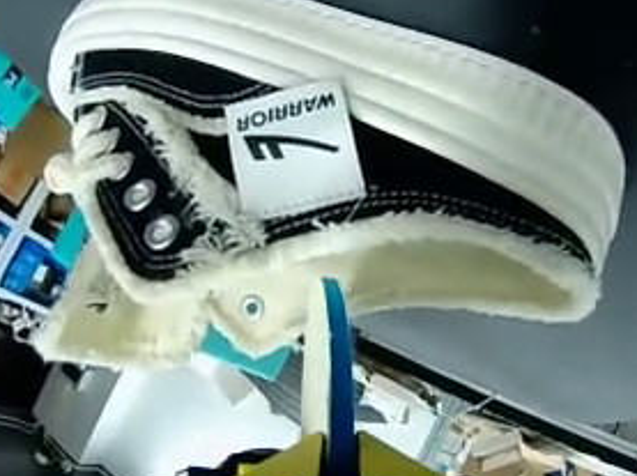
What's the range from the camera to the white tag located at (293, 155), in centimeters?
Its depth is about 12.2 centimeters.
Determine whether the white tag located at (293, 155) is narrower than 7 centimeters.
yep
